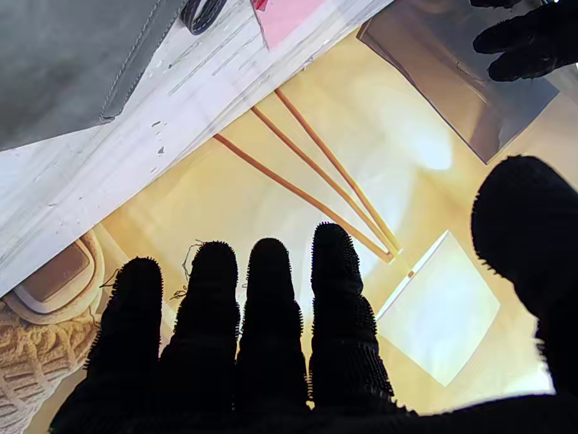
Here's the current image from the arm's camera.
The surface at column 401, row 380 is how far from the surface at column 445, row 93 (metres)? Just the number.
0.579

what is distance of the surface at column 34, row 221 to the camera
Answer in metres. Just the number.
0.314

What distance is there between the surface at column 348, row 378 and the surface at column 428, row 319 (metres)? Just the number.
0.563

